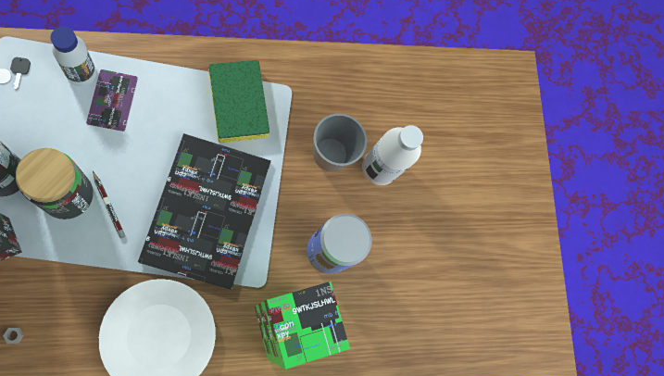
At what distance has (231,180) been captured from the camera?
0.856 metres

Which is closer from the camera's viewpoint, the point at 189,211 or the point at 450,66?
the point at 189,211

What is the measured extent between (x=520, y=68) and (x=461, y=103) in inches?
4.98

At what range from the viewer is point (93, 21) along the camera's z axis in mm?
1729

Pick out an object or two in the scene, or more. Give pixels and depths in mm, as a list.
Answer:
- bottle [72, 56]: 777 mm
- cup [338, 142]: 910 mm
- book [206, 212]: 839 mm

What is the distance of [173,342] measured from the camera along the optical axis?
2.633ft

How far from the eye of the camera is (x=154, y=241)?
817 millimetres

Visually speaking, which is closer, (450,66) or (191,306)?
(191,306)

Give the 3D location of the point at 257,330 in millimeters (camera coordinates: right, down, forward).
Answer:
(-102, 195, 830)

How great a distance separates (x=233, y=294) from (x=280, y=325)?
0.211 meters

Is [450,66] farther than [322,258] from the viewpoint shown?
Yes

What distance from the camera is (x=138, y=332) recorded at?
797 mm

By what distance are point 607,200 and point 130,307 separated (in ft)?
5.215

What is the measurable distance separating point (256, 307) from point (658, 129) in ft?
5.657

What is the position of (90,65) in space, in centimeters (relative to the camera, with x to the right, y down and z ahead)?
(-33.3, -16.9, 82.5)

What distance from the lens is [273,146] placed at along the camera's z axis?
890 millimetres

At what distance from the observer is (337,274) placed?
0.869 m

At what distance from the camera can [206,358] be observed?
792mm
